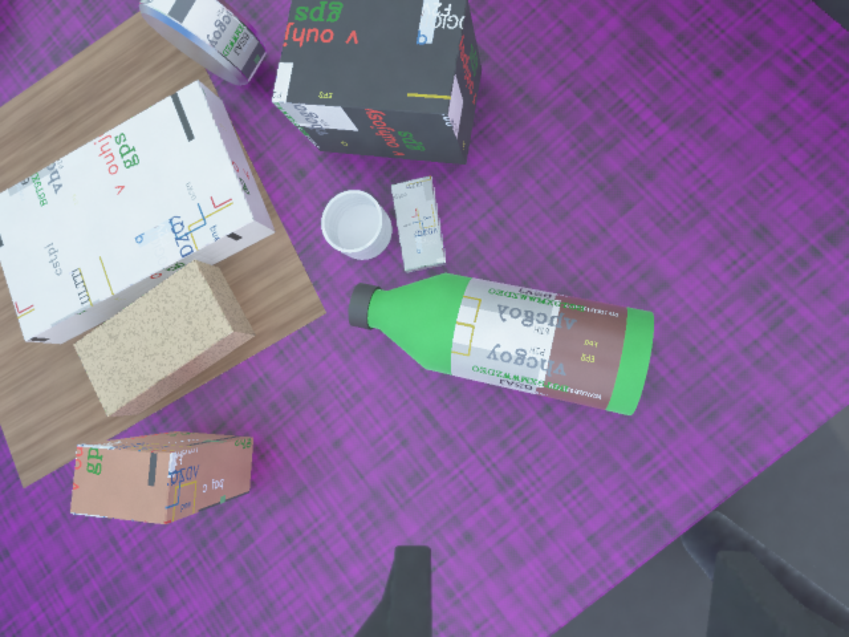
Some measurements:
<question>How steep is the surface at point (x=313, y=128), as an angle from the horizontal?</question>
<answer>90 degrees</answer>
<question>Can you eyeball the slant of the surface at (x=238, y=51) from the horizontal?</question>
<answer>77 degrees</answer>
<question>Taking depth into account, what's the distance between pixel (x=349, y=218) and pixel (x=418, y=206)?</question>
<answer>5.4 cm</answer>
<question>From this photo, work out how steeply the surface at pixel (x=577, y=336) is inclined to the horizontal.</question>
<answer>11 degrees</answer>
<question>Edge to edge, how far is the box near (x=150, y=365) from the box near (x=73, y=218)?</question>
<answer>0.5 cm</answer>
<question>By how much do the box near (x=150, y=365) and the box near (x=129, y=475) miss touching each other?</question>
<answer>2.8 cm</answer>
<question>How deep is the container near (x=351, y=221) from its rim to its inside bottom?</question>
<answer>2.5 cm</answer>
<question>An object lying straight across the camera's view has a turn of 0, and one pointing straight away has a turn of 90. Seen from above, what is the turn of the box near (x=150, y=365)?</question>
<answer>32 degrees</answer>
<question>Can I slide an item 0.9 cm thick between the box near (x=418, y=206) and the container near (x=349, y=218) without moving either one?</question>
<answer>no</answer>
